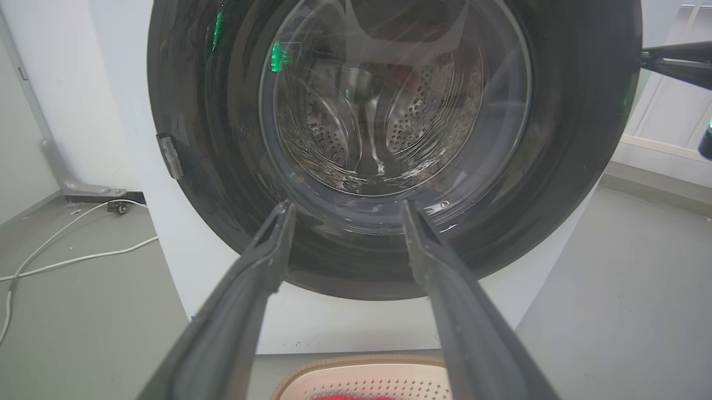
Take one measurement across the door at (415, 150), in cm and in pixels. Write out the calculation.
Physical span ≈ 49.1 cm
Endpoints: (161, 150), (614, 150)
Span in pixels = 614 - 161 = 453 px
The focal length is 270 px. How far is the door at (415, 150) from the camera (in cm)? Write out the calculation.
Depth = focal length × physical span / span in pixels = 270 × 49.1 / 453 = 29.3 cm
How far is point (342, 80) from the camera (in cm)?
33.2
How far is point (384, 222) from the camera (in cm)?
39.2
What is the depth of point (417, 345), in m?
0.538
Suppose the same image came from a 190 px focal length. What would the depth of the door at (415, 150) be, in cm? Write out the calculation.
Depth = focal length × physical span / span in pixels = 190 × 49.1 / 453 = 20.6 cm
